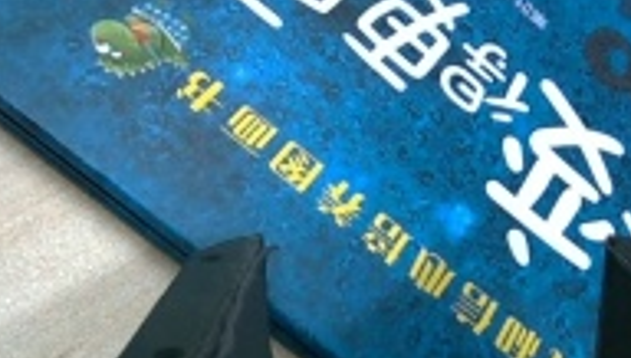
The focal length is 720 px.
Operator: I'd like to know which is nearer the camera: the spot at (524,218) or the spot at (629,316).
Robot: spot at (629,316)
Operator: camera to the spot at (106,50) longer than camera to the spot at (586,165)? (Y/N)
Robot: N.
